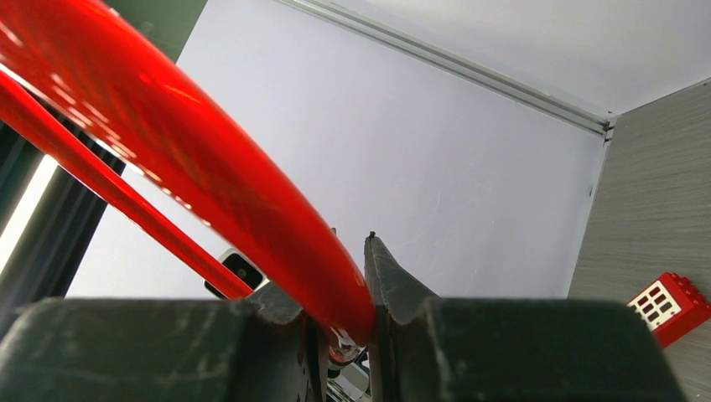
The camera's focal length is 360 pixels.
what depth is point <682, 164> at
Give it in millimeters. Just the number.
586
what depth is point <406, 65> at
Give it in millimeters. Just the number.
818
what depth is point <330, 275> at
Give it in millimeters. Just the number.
71
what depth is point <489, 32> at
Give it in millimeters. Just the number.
703
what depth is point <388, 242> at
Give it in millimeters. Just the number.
773
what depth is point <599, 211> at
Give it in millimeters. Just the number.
726
